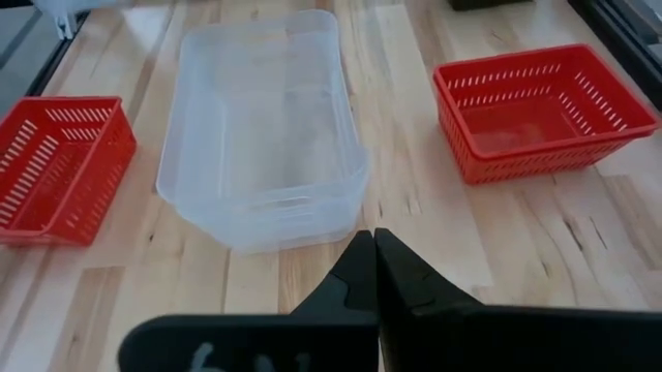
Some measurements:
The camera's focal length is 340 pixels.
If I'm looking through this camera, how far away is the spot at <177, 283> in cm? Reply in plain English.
28.7 cm.
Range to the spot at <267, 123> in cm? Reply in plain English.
Depth: 37.9 cm.
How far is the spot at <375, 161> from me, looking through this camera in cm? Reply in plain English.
It's 34.3 cm away.
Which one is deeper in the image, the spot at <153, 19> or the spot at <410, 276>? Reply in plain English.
It's the spot at <153, 19>.
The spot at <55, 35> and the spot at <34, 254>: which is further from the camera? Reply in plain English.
The spot at <55, 35>, I'd say.
